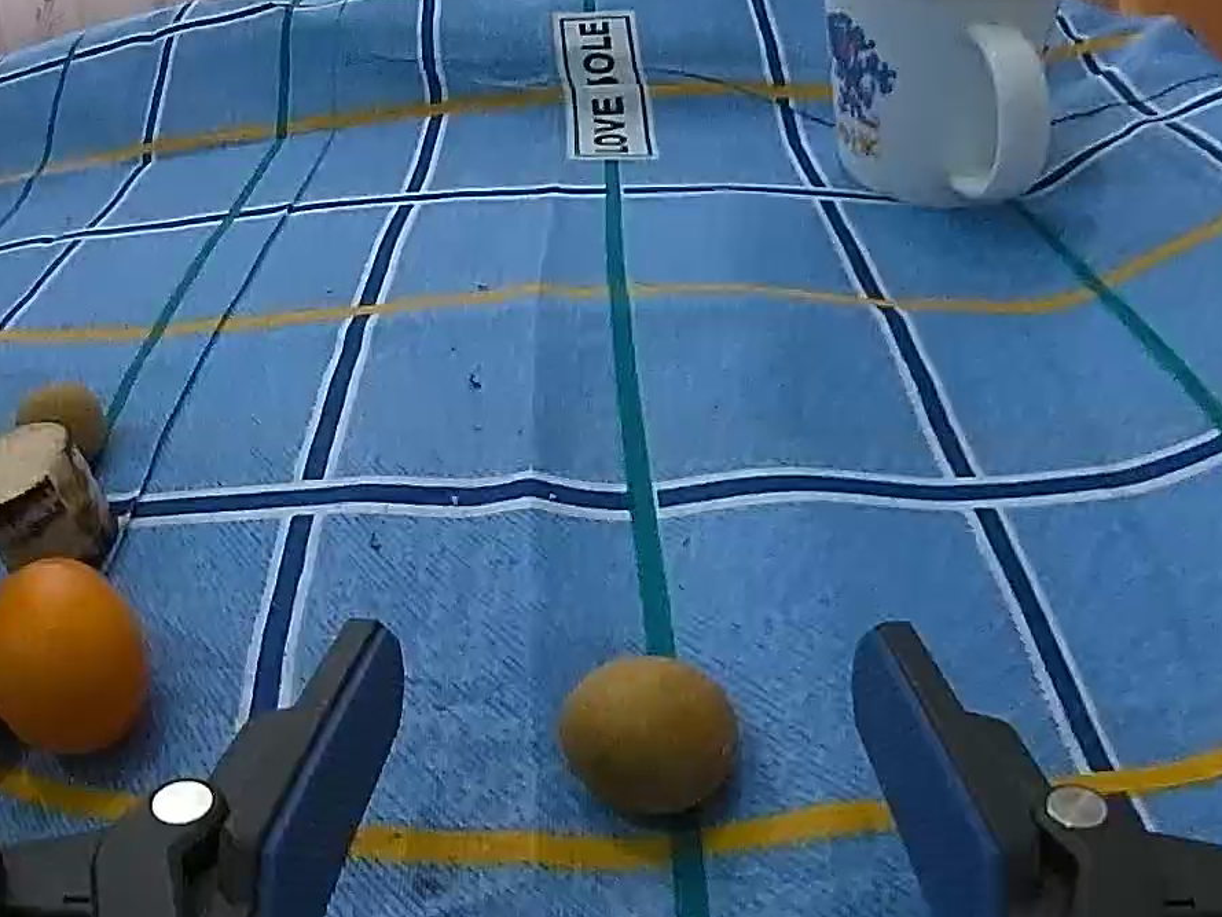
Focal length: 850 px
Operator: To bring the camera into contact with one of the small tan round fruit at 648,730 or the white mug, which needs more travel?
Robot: The white mug.
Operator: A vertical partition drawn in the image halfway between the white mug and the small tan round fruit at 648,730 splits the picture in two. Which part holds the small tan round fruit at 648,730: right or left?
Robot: Left.
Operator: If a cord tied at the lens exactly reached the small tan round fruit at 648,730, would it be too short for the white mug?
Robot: Yes.
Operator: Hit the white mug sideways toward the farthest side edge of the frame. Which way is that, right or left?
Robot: Left.
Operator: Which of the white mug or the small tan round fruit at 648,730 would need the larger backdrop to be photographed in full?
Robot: The white mug.
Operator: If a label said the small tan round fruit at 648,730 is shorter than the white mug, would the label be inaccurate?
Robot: No.
